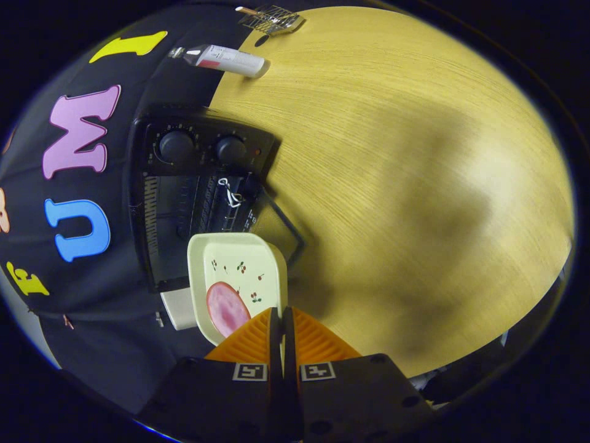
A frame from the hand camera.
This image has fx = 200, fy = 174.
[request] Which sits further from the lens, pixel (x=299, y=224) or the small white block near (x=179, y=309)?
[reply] the small white block near (x=179, y=309)
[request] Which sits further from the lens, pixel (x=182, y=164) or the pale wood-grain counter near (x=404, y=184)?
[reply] pixel (x=182, y=164)
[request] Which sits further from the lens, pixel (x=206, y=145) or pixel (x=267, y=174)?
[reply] pixel (x=267, y=174)
